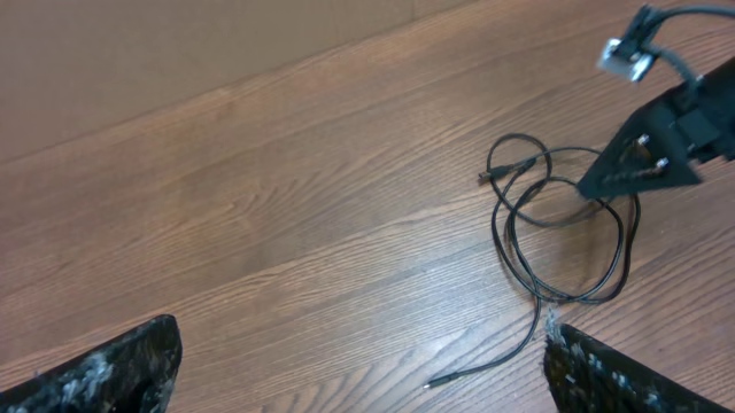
depth at point 574,180: 0.51 meters
closer one (point 539,91, point 667,210): point 667,210
farthest of point 175,244 and point 391,395: point 175,244
point 519,396 depth from viewpoint: 0.40 meters
point 471,355 observed depth: 0.42 meters
3D dist point 667,210 to point 391,395: 0.42 meters
